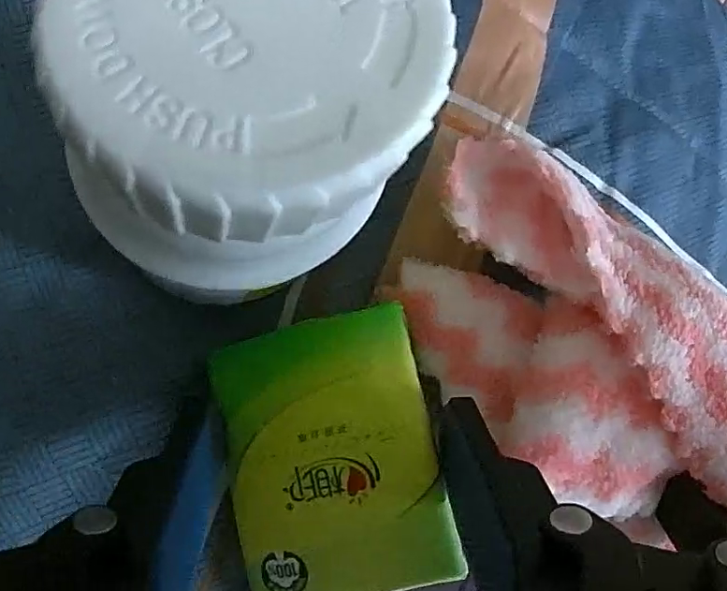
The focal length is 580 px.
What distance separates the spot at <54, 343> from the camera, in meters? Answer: I'd estimate 0.128 m.
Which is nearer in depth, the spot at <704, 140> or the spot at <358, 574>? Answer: The spot at <358, 574> is closest.
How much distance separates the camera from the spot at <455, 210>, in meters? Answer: The spot at <455, 210> sits about 0.127 m away.
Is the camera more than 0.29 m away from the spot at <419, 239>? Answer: no
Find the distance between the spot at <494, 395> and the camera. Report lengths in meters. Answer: The spot at <494, 395> sits about 0.128 m away.
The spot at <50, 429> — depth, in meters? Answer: About 0.125 m.
